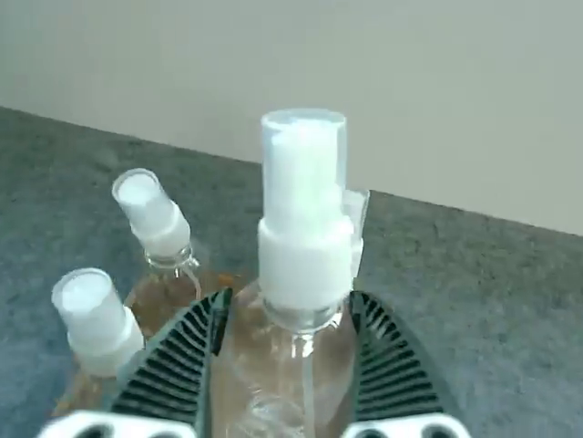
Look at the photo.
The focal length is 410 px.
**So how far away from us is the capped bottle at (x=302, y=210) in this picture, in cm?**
8.6 cm

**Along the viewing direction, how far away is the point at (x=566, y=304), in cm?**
32.9 cm

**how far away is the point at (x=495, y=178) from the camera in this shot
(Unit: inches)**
14.4 in

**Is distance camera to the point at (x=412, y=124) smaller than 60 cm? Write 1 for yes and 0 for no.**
1

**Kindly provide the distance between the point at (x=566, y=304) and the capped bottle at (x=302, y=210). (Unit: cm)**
32.9 cm

